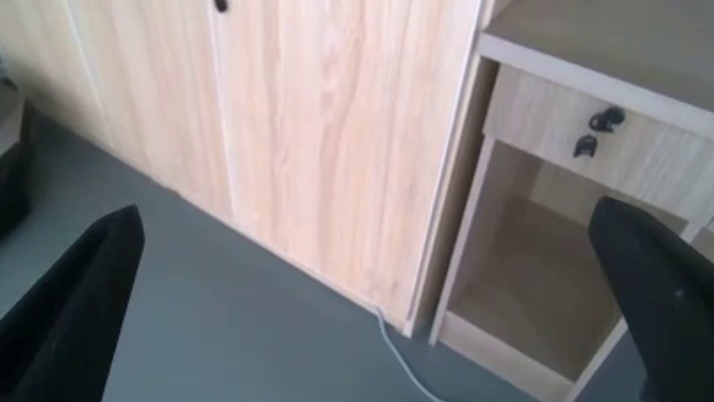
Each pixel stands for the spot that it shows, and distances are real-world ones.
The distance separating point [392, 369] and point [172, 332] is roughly 43.1 centimetres.
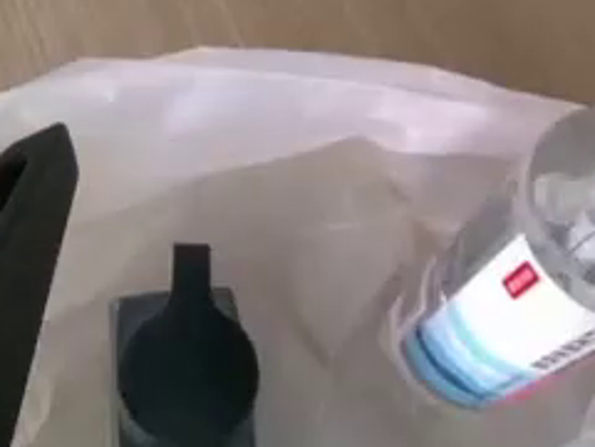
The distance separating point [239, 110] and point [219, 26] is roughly 13.5 centimetres.
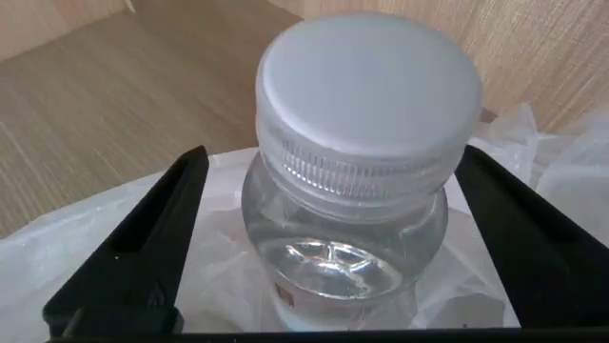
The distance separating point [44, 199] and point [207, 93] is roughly 15.1 centimetres.
